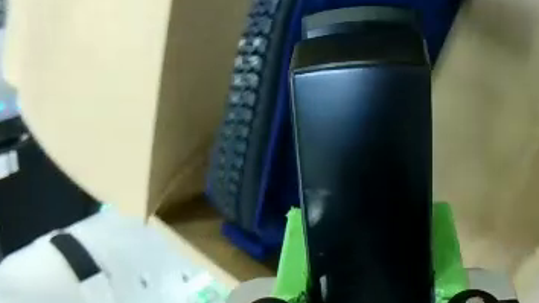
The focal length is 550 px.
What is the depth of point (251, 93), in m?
0.21
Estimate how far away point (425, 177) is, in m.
0.11
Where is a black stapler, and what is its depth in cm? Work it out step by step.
Pixel: (366, 124)
Endpoints: (304, 218), (431, 215)
Size in the image = √((431 - 304)² + (218 - 215)²) = 127 px
True size ≈ 2.6 cm
Depth = focal length · true size / size in the image = 550 · 2.6 / 127 = 11.3 cm
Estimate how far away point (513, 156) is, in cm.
25.9
